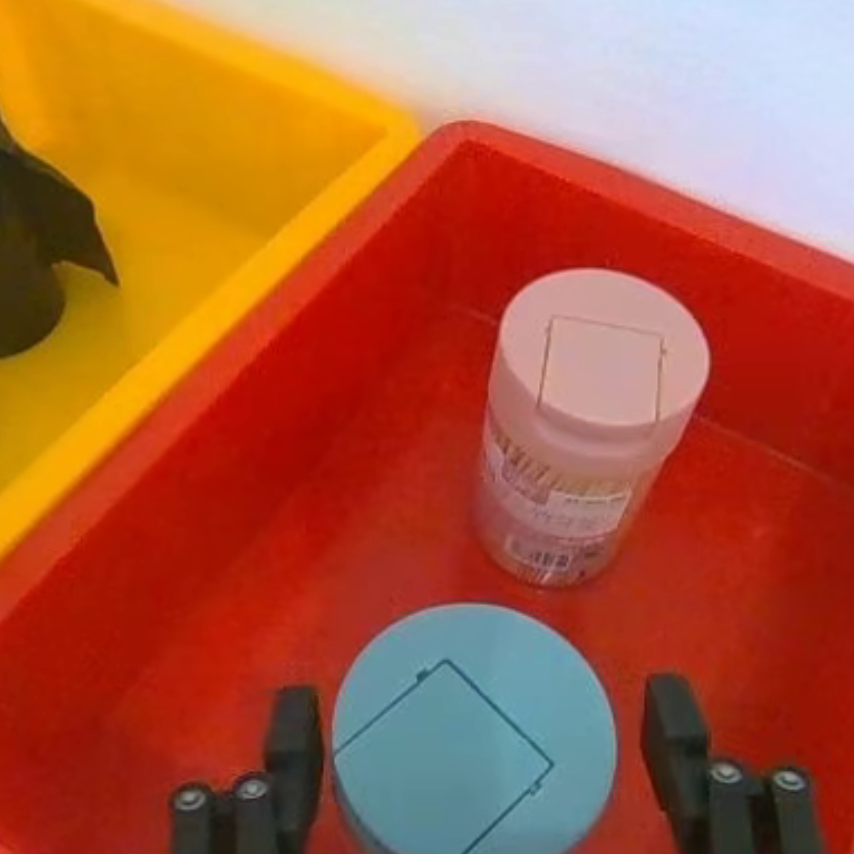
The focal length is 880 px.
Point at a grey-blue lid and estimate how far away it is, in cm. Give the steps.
Position in the image: (476, 734)
Edge pixels: (333, 744), (614, 744)
Apparent size = 614 - 333 = 281 px
True size ~ 4.8 cm
Depth = focal length * true size / apparent size = 880 * 4.8 / 281 = 15.0 cm
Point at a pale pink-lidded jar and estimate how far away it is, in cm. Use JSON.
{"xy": [600, 362], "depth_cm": 20.2}
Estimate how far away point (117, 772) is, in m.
0.226
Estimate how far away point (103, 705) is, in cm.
22.7
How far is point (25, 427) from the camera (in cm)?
27.8
